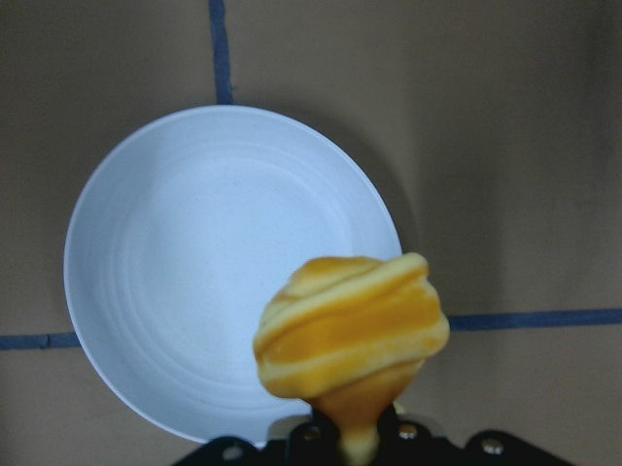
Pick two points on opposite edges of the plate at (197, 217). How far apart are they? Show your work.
Actual size: about 19.9 cm
Edges: (132, 408), (299, 122)
Apparent size = sqrt((299 - 132)^2 + (408 - 122)^2) = 331 px
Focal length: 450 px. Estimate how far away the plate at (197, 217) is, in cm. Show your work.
Depth = focal length * actual size / apparent size = 450 * 19.9 / 331 = 27.1 cm
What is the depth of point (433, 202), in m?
0.27
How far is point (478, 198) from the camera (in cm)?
27.2
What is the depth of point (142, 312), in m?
0.29
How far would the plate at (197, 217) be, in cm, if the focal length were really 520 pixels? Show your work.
Depth = focal length * actual size / apparent size = 520 * 19.9 / 331 = 31.3 cm
